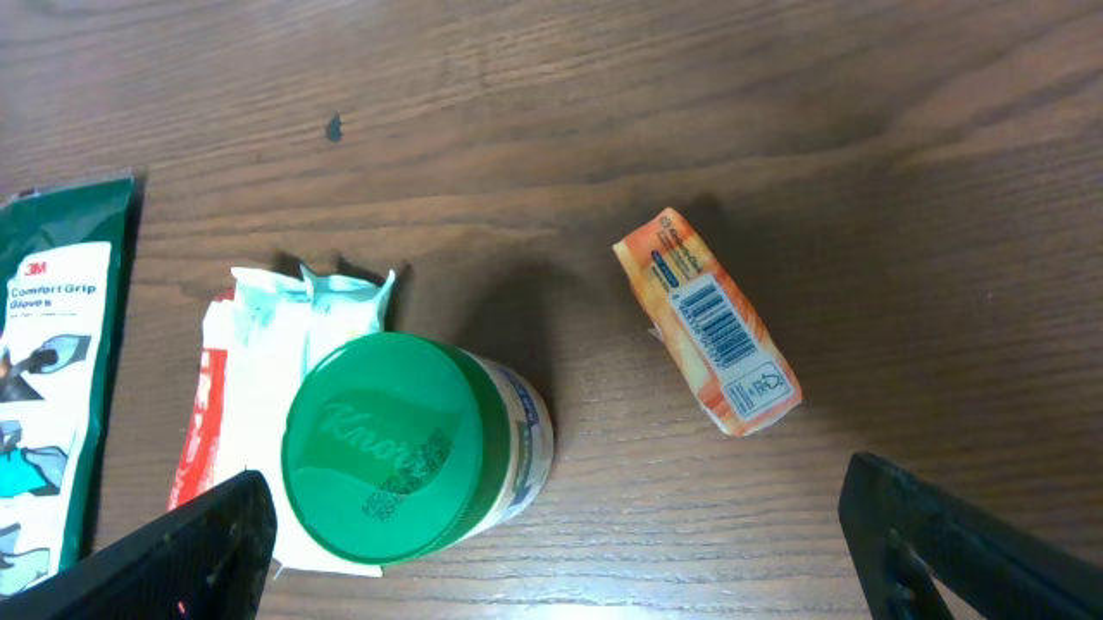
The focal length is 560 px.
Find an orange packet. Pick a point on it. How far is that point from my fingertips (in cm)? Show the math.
Where the fingertips would meet: at (544, 512), depth ≈ 9.5 cm
Orange packet: at (714, 334), depth ≈ 17.3 cm
Forward = object depth − fingertip depth = 17.3 − 9.5 = 7.8 cm
Right of the fingertips ≈ 5.2 cm
Down from the fingertips ≈ -2.6 cm
Total distance = √(forward² + right² + down²) = √(7.8² + 5.2² + (-2.6)²) = 9.7 cm
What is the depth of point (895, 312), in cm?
20.8
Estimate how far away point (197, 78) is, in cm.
33.1
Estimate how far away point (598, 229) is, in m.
0.246
